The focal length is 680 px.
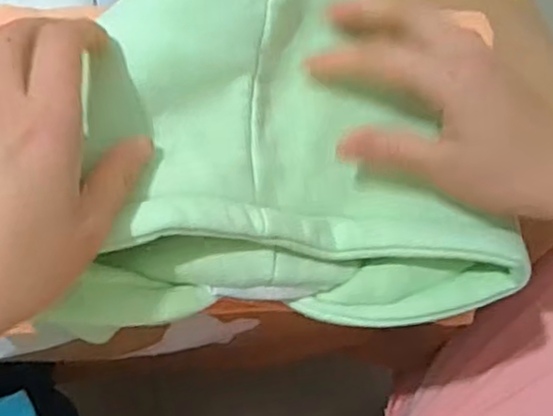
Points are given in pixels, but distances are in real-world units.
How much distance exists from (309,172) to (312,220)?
0.029 metres

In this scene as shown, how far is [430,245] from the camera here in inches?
13.94

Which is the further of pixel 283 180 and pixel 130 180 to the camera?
pixel 283 180

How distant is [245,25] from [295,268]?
0.420 ft

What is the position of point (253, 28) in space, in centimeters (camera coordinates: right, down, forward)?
(-1.2, -9.3, 35.8)

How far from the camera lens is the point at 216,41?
1.145ft

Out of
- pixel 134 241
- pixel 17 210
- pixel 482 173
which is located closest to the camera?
pixel 17 210

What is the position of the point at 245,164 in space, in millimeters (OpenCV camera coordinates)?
(-16, -22, 343)

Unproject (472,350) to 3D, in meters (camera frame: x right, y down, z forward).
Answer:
(0.151, 0.110, 0.524)

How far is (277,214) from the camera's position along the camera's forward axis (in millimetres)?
338

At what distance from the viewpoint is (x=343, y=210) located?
1.178ft

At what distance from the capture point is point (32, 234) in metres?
0.253

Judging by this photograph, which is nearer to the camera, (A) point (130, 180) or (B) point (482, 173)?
(A) point (130, 180)

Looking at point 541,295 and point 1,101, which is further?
point 541,295

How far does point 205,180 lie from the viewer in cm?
32.8

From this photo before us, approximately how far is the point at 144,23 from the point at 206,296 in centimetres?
13.9

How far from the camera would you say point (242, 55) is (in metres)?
0.355

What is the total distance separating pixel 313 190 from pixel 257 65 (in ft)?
0.234

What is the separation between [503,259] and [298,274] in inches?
4.16

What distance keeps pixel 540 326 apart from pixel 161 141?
33.0cm

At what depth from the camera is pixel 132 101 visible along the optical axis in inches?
12.72

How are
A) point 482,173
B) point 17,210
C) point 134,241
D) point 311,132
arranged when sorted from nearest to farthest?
1. point 17,210
2. point 134,241
3. point 482,173
4. point 311,132

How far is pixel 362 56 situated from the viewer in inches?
13.87
